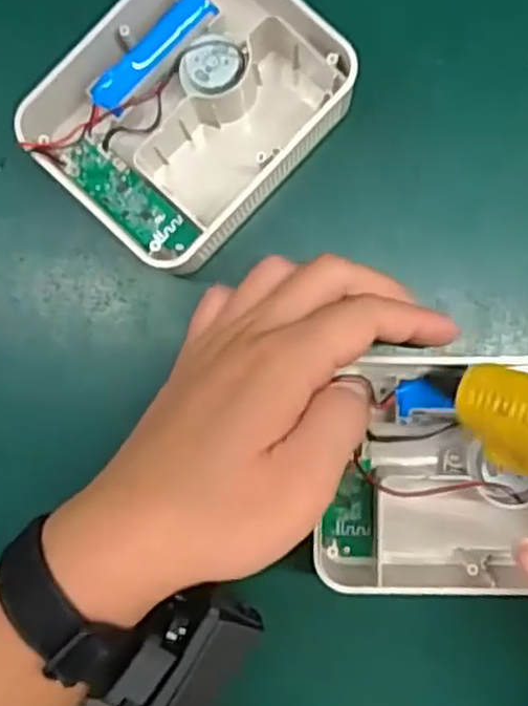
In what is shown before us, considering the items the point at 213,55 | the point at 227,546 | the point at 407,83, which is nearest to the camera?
the point at 227,546

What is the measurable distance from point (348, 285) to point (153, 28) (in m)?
0.146

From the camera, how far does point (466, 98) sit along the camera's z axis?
1.197 feet

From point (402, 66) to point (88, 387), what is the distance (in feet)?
0.716

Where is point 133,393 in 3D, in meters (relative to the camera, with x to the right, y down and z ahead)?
(-0.063, 0.020, 0.379)

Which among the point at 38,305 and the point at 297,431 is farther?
the point at 38,305

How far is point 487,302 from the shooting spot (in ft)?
1.192

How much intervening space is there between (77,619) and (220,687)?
2.76 inches

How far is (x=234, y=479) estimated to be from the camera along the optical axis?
276 millimetres

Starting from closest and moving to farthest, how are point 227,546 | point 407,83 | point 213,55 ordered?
1. point 227,546
2. point 213,55
3. point 407,83

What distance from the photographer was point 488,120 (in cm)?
36.5

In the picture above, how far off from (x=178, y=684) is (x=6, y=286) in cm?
19.6

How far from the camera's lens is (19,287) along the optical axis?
1.224 ft

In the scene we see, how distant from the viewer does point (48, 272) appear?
37.2 centimetres

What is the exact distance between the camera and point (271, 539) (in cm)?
27.8

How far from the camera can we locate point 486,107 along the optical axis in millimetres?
365

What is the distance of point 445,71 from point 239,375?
18.9 cm

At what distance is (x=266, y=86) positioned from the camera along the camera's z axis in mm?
359

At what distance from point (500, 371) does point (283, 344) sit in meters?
0.082

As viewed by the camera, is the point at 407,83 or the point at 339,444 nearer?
the point at 339,444

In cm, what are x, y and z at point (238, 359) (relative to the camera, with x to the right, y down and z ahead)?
(-1.0, 0.2, 29.9)

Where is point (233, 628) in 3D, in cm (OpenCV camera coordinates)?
(-1.2, 10.6, 30.2)
